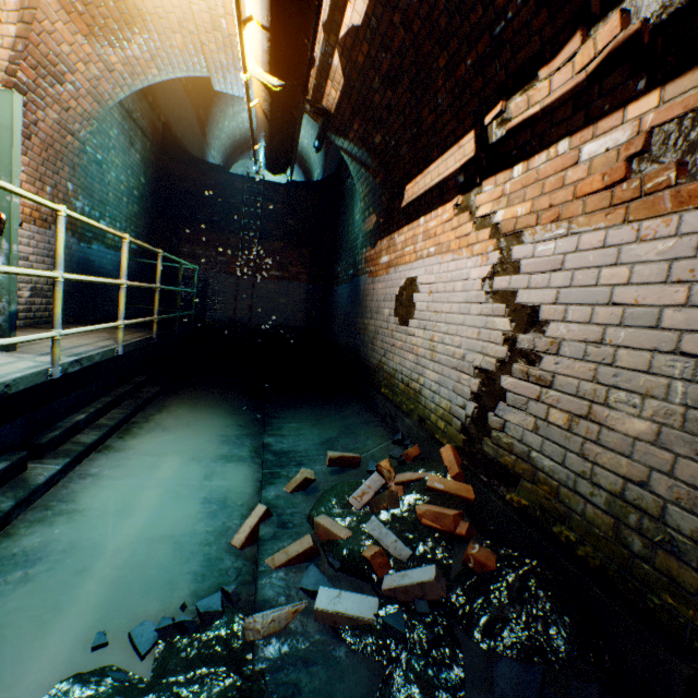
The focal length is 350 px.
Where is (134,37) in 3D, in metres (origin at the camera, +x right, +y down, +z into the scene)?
(-2.54, -3.69, 4.13)

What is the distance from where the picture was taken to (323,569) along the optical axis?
2137 mm

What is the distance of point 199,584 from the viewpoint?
2.10m

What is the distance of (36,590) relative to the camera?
192cm

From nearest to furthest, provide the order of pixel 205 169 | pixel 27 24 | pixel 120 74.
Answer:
pixel 27 24 < pixel 120 74 < pixel 205 169

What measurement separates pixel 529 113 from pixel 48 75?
5.01 m

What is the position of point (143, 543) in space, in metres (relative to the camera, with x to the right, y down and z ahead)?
(-1.39, 1.32, 2.36)

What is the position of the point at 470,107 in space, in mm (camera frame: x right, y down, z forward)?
(951, -1890, 2730)

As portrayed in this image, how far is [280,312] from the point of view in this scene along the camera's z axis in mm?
10273

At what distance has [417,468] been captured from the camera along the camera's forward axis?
272 cm

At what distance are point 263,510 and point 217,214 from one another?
901cm

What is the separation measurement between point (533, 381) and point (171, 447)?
11.9 feet

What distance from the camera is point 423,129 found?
3449 millimetres

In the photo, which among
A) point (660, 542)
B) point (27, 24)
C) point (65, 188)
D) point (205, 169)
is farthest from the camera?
point (205, 169)

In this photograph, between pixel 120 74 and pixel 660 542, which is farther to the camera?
pixel 120 74

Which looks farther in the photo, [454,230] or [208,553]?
[454,230]

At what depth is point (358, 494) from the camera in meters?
2.70

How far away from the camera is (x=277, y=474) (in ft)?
10.7

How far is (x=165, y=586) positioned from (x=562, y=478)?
7.58ft

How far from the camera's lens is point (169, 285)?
9.42m

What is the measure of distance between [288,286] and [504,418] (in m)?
8.75

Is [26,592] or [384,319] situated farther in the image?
[384,319]

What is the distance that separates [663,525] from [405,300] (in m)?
2.94
